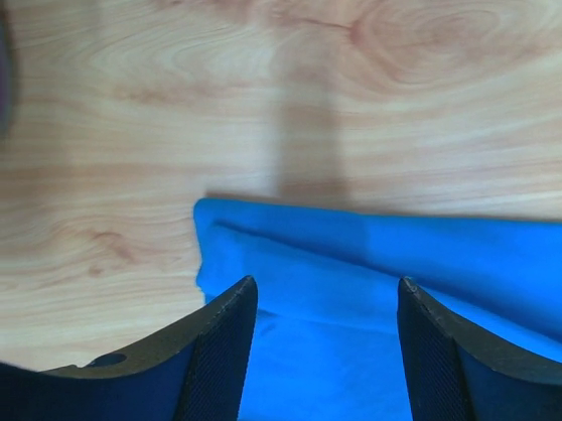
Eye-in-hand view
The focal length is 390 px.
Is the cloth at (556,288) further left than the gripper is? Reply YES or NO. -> NO
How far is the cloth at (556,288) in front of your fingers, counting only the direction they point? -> 1.1 in
